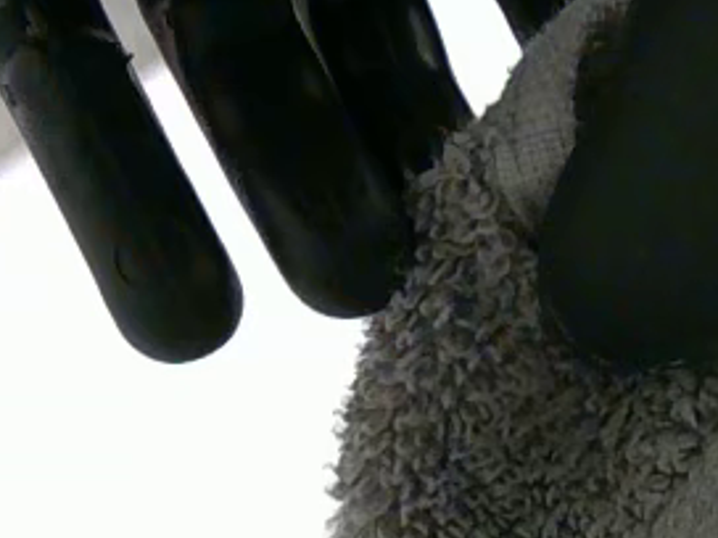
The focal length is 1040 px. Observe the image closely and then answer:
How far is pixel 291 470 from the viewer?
0.351 metres

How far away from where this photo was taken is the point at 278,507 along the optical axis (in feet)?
1.114

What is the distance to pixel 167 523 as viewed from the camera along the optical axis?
14.10 inches

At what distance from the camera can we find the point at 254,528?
1.105 ft

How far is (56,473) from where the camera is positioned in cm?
41.2

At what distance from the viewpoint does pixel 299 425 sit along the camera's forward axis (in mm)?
367

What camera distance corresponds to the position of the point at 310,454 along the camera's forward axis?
1.158ft

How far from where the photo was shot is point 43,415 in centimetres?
45.1

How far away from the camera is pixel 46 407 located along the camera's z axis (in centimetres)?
45.4
